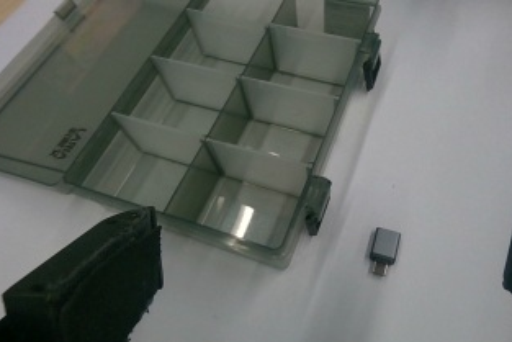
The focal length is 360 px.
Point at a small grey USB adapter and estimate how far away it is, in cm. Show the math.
Position in the image: (386, 238)
Edge pixels: (379, 273), (388, 230)
Apparent size = √((388 − 379)² + (273 − 230)²) = 44 px
Actual size ≈ 2.5 cm
Distance = focal length × actual size ÷ apparent size = 360 × 2.5 ÷ 44 = 20.5 cm
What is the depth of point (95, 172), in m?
0.212
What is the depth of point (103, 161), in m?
0.219
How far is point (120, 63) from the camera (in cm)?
28.3
